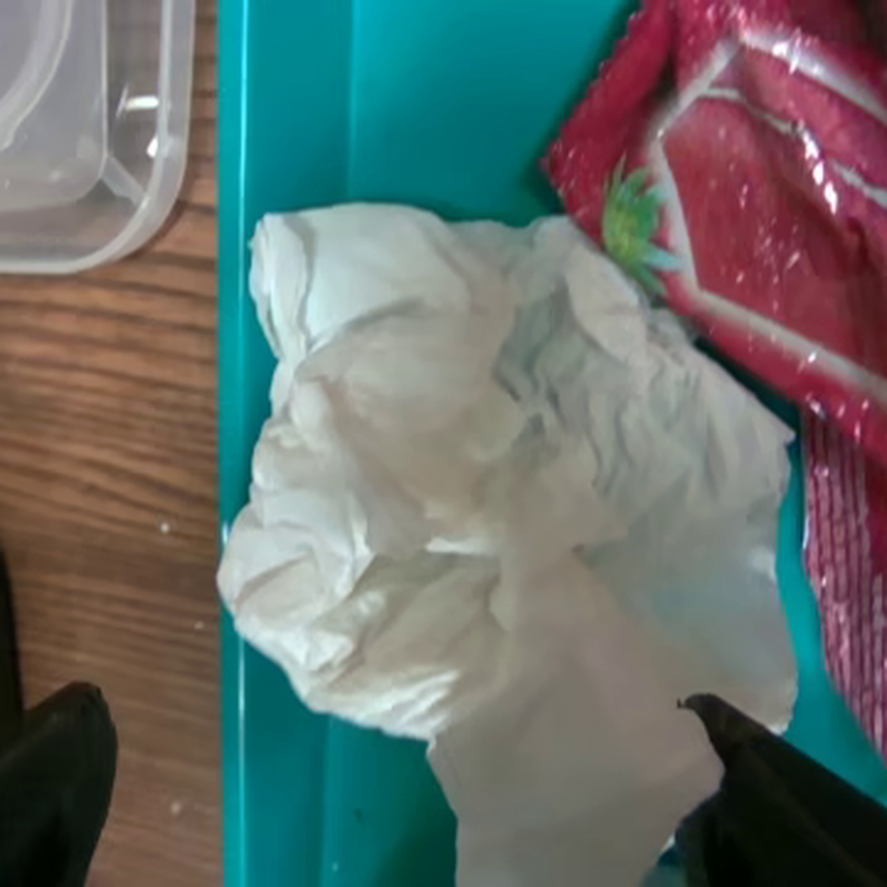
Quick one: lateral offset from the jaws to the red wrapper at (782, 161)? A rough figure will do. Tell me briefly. Roughly 5 centimeters right.
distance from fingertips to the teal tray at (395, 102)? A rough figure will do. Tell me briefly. About 9 centimeters straight-line.
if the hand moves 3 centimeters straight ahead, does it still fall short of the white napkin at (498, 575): no
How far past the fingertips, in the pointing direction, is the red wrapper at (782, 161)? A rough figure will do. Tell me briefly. 3 centimeters forward.
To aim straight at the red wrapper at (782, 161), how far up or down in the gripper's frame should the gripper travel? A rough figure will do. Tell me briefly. Shift 6 centimeters up to line up.
